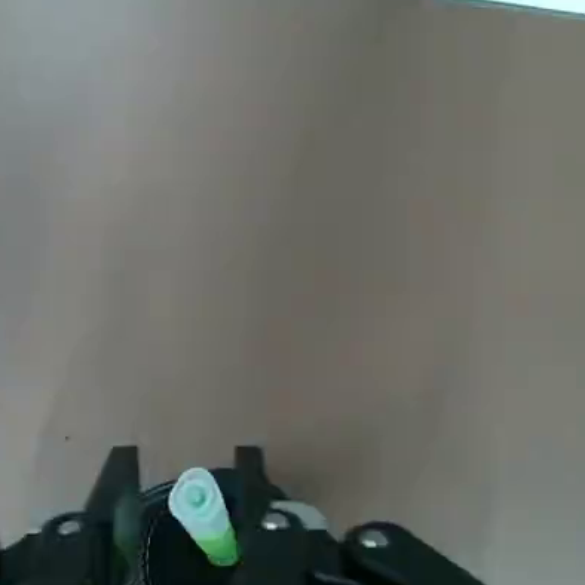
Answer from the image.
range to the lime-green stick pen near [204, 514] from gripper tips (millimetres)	11
